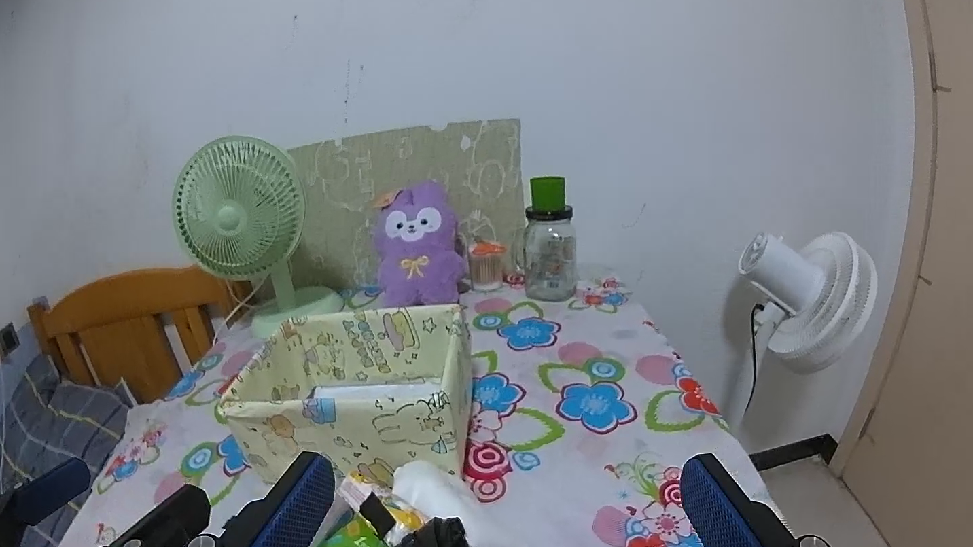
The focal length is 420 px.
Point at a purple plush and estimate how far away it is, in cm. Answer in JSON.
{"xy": [418, 256], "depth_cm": 62.9}
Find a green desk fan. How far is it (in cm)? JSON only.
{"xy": [245, 225], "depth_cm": 48.2}
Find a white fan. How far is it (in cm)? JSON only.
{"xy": [809, 300], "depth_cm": 62.4}
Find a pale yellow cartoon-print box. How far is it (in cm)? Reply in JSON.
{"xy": [347, 416], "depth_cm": 29.1}
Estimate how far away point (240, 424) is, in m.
0.284
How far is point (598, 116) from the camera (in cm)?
66.0
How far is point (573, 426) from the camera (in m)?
0.393
